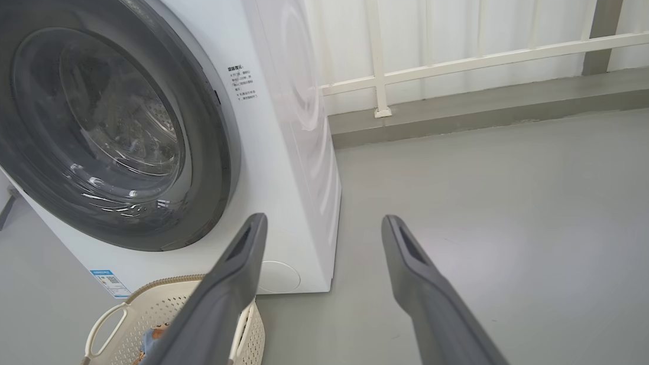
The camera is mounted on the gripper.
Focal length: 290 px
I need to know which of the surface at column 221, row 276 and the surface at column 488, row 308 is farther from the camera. surface at column 488, row 308
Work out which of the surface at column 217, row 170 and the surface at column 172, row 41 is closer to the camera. surface at column 172, row 41
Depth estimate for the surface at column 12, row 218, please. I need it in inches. 53.6
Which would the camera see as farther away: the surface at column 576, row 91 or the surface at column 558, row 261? surface at column 576, row 91
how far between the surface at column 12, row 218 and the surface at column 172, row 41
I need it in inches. 69.5
